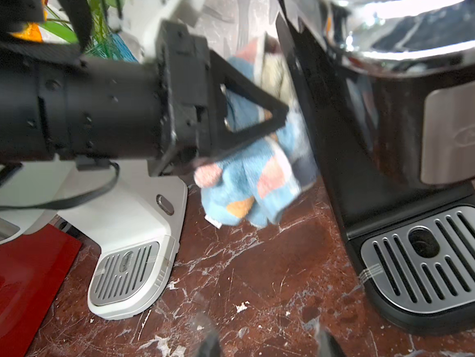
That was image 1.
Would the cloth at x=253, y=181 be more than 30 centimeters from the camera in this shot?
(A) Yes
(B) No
B
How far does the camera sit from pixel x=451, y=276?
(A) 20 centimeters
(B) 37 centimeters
A
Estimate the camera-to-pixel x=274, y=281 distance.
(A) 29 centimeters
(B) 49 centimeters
A
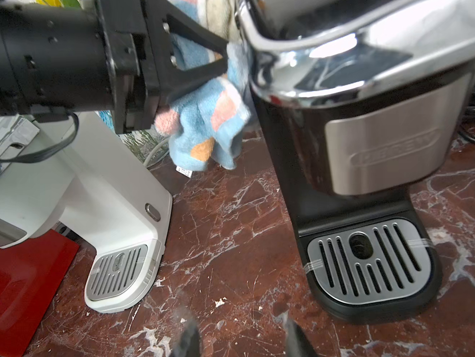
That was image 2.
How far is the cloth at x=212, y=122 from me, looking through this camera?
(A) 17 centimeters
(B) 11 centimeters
A
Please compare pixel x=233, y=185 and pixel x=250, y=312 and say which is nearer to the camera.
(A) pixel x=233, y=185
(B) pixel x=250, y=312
B
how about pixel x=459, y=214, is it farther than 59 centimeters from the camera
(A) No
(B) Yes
A
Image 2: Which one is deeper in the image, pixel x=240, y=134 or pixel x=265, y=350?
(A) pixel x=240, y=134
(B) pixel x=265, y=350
B
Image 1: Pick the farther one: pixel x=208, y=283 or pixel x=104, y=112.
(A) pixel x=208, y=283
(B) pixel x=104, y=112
A
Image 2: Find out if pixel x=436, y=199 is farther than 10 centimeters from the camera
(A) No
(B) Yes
B
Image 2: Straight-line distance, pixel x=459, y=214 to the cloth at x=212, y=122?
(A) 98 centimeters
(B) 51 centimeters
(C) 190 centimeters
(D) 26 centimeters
D
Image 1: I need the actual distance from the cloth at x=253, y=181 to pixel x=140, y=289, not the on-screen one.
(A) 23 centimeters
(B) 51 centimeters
A
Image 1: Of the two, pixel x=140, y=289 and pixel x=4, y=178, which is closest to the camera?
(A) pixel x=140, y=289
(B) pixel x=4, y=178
B
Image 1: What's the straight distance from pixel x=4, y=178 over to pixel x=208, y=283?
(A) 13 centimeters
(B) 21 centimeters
B
